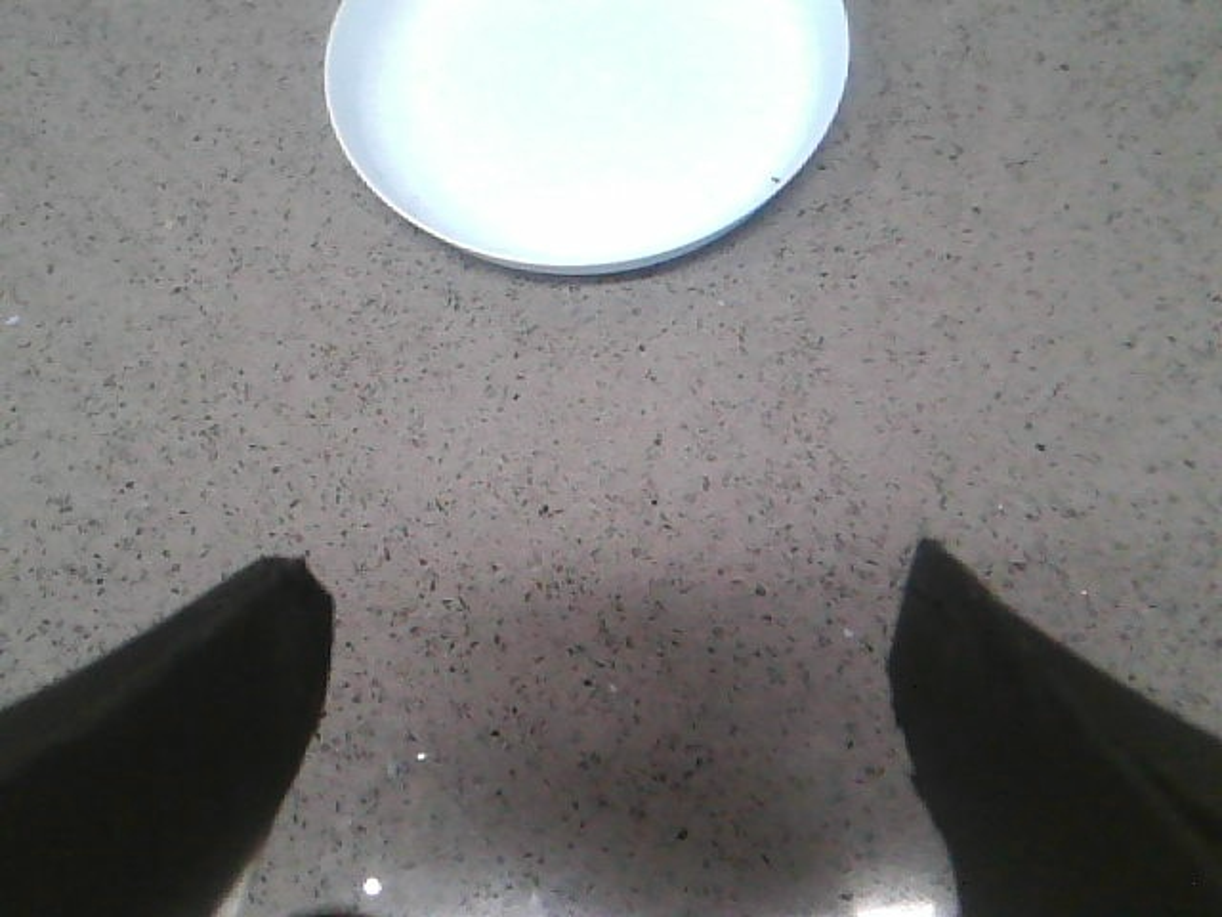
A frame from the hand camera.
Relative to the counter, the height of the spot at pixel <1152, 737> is 19.1 centimeters.
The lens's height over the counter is 27.1 centimeters.
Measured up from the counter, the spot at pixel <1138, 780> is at 19.4 centimeters.
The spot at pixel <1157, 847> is 19.6 centimeters above the counter.
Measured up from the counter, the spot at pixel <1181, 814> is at 19.7 centimeters.
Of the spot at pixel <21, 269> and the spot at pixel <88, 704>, the spot at pixel <88, 704> is higher.
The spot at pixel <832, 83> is 1.7 centimeters above the counter.
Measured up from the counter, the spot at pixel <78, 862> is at 19.7 centimeters.
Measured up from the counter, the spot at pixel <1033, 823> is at 18.1 centimeters.
